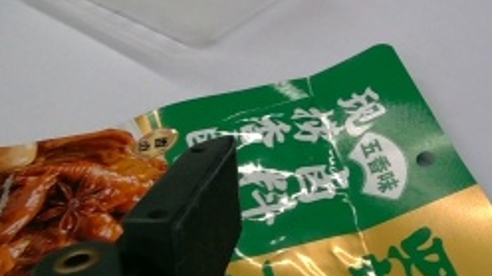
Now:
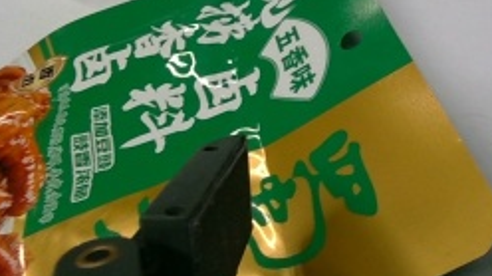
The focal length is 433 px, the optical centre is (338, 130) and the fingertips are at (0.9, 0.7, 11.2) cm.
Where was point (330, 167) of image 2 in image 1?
[419, 254]
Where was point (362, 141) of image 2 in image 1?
[443, 238]
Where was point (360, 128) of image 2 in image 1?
[440, 227]
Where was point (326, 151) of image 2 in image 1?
[414, 241]
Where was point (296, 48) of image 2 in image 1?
[380, 157]
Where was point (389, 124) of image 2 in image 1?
[463, 227]
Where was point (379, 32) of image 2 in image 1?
[448, 157]
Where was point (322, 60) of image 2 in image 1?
[403, 170]
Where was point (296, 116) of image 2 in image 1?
[386, 210]
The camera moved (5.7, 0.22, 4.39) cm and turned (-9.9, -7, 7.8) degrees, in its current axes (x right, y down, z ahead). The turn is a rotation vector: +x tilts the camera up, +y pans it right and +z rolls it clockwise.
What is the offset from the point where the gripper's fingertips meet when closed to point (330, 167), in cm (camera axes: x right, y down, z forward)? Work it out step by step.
Match in image 1: (419, 254)
Lens distortion: small
Without the rotation = (419, 254) rotated by (9.9, 7, -7.8) degrees = (483, 163)
Parallax in x = 483 - 330 = 153 px
Pixels from centre = 483 - 338 = 145 px
Depth = (focal length * move right - pixels from centre * move ahead) / parallax = (433 * 5.7 - 145 * 4.39) / 153 = (2468.1 - 636.55) / 153 = 1831.55 / 153 = 12.0 cm
Right of the camera = (x - centre x) * depth / focal length = (330 - 338) * 12.0 / 433 = -0.2 cm
Down from the camera = (y - centre y) * depth / focal length = (167 - 130) * 12.0 / 433 = 1.0 cm
From the fingertips = (right, down, depth) - fingertips = (-0.2, 1.0, 12.0) - (0.9, 0.7, 11.2) = (-1.1, 0.3, 0.8) cm
Between the fingers? maybe
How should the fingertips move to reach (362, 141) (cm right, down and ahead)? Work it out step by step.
Match in image 1: (443, 238)
Lens distortion: small
Without the rotation = (443, 238) rotated by (9.9, 7, -7.8) degrees = (507, 145)
Parallax in x = 507 - 362 = 145 px
Pixels from centre = 507 - 338 = 169 px
Depth = (focal length * move right - pixels from centre * move ahead) / parallax = (433 * 5.7 - 169 * 4.39) / 145 = (2468.1 - 741.91) / 145 = 1726.19 / 145 = 11.9 cm
Right of the camera = (x - centre x) * depth / focal length = (362 - 338) * 11.9 / 433 = 0.7 cm
Down from the camera = (y - centre y) * depth / focal length = (141 - 130) * 11.9 / 433 = 0.3 cm
From the fingertips = (right, down, depth) - fingertips = (0.7, 0.3, 11.9) - (0.9, 0.7, 11.2) = (-0.2, -0.4, 0.7) cm
Between the fingers? maybe
